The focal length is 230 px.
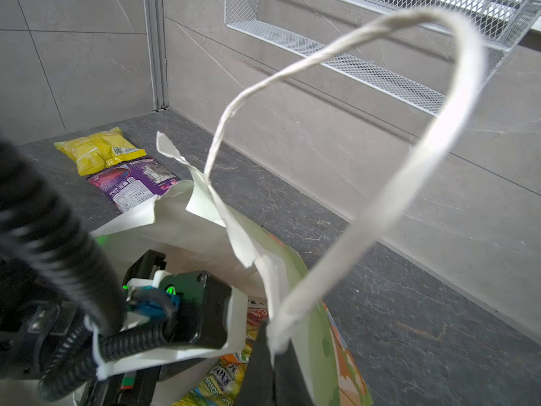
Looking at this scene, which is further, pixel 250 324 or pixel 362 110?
pixel 362 110

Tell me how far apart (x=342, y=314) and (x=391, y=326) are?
0.092 meters

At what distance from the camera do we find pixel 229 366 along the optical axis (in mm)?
242

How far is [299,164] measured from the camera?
0.611m

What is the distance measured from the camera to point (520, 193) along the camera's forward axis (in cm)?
38.8

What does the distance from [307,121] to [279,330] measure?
0.525 m

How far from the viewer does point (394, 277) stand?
0.472 m

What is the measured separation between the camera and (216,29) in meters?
0.577

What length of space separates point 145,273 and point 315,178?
0.494m

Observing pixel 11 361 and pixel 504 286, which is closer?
pixel 11 361

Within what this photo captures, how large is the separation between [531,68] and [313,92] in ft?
1.123

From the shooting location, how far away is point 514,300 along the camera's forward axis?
46.4 cm

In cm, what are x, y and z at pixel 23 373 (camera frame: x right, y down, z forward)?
(-13.8, 8.9, 12.8)

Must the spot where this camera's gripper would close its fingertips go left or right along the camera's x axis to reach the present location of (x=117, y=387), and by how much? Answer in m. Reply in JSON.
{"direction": "left", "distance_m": 0.090}

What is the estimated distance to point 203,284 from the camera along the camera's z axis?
11.9 cm

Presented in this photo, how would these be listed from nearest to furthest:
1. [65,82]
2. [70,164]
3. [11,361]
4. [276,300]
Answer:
[276,300] < [11,361] < [70,164] < [65,82]

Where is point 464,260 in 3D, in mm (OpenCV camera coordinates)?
(422, 116, 483)

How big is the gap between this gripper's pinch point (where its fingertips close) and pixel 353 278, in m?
0.400

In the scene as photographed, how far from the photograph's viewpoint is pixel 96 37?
578 millimetres

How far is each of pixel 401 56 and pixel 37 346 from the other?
0.553m

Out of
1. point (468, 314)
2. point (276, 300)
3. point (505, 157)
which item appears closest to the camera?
point (276, 300)

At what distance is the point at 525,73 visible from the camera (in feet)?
1.078

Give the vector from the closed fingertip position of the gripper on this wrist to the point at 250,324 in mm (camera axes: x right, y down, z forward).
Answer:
(-26, 93, 193)

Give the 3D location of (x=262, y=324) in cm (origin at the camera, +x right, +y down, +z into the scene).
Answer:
(-0.3, 4.4, 8.8)

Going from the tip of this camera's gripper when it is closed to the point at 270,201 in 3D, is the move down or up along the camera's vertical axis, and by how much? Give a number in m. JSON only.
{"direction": "up", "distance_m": 0.054}

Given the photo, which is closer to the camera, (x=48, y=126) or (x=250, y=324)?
(x=250, y=324)

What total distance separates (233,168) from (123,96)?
42.1 cm
